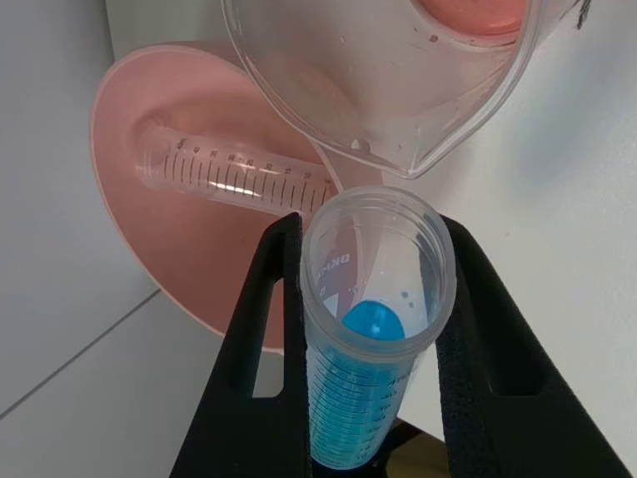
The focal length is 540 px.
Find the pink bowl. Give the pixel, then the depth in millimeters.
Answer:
(186, 246), 303 millimeters

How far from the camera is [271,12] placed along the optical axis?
0.15m

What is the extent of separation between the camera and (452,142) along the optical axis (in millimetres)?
129

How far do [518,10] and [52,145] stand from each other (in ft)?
0.86

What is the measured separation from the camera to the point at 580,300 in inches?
9.96

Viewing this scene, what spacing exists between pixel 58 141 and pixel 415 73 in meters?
0.21

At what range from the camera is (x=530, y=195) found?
240 millimetres

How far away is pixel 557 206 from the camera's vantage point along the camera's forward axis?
23.6 centimetres

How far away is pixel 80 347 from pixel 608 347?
353 millimetres

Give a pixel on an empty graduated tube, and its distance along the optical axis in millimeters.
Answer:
(234, 175), 258 millimeters

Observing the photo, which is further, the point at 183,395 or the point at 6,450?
the point at 183,395

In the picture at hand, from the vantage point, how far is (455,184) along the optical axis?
0.846 ft

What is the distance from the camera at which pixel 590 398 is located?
0.28 metres

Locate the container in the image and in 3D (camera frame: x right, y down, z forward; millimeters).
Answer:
(393, 63), at (33, -76, 235)

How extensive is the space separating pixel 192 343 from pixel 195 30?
349mm

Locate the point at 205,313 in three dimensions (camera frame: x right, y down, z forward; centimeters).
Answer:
(-6.1, 4.0, 29.1)

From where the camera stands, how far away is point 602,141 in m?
0.21

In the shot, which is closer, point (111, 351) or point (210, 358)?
point (111, 351)

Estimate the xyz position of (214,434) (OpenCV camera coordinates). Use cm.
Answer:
(-1.4, 2.7, 7.4)
